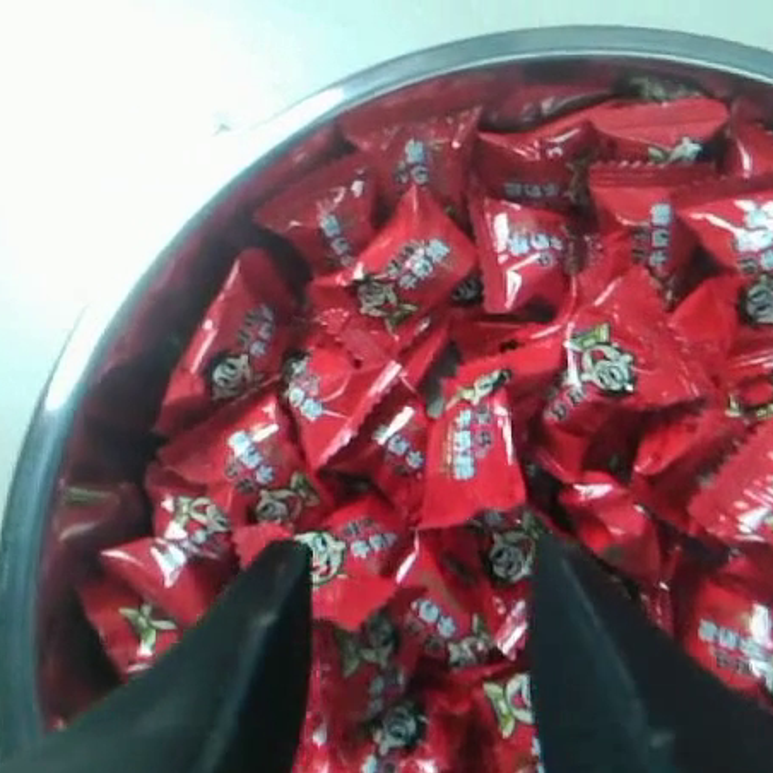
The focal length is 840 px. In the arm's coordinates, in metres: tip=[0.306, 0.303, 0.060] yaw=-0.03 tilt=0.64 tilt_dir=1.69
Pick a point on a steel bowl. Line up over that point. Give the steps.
Steel bowl: pixel (74, 503)
Where the gripper would land: (448, 601)
Offset right in the image ≈ -0.078 m
Offset up in the image ≈ 0.020 m
Image right, in the arm's axes = (cos(yaw), sin(yaw)) = (cos(-0.03), sin(-0.03)) = (1.000, -0.030)
Image up, in the arm's axes = (-sin(yaw), cos(yaw)) = (0.030, 1.000)
Move = offset right × image right + offset up × image up = -0.078 × (1.000, -0.030) + 0.020 × (0.030, 1.000) = (-0.077, 0.022) m
Goal = tip + move = (0.306, 0.303) + (-0.077, 0.022) = (0.229, 0.325) m
Distance to move = √((-0.077)² + 0.022²) = 0.080 m
Lined up before the move (within 0.02 m)? 0.080 ≥ 0.02, so no
